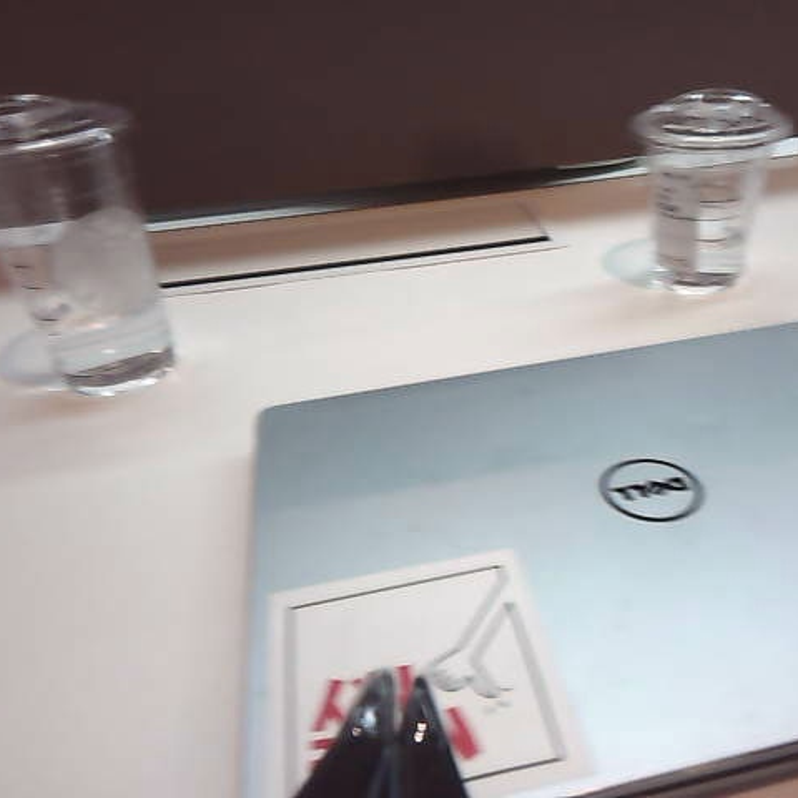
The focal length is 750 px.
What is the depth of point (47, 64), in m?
0.594
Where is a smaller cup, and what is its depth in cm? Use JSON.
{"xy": [710, 137], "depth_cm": 45.3}
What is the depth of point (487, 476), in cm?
33.5
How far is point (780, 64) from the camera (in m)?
0.708
